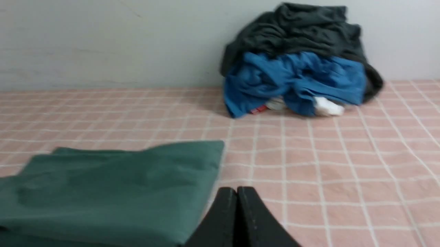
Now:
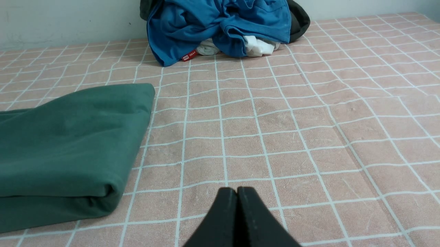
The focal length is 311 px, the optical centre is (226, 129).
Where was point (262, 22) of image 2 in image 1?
[335, 84]
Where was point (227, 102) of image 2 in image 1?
[292, 163]
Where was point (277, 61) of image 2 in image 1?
[345, 123]
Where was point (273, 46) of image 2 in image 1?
[343, 108]
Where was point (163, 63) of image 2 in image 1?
[233, 115]
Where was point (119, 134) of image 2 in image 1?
[192, 191]
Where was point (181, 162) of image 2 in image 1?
hidden
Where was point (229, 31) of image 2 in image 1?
[300, 92]
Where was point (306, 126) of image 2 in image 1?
[371, 200]
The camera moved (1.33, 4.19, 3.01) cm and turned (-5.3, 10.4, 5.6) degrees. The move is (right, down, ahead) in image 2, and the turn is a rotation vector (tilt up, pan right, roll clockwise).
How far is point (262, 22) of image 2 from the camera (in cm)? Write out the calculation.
In image 1: (335, 84)
Lens distortion: small
With the camera's turn undone = (335, 84) rotated by (5.3, -10.4, -5.6) degrees = (270, 49)
Shift in y = 49 - 22 = 27 px
Pixels from centre = 49 - 129 = -80 px
Depth = (focal length * move down - pixels from centre * move ahead) / shift = (311 * 4.19 - (-80) * 3.01) / 27 = (1303.09 - (-240.8)) / 27 = 1543.89 / 27 = 57.2 cm
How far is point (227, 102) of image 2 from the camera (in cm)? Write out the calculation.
In image 1: (292, 163)
Lens distortion: small
With the camera's turn undone = (292, 163) rotated by (5.3, -10.4, -5.6) degrees = (236, 130)
Shift in y = 130 - 102 = 28 px
Pixels from centre = 130 - 129 = 1 px
Depth = (focal length * move down - pixels from centre * move ahead) / shift = (311 * 4.19 - 1 * 3.01) / 28 = (1303.09 - 3.01) / 28 = 1300.08 / 28 = 46.4 cm
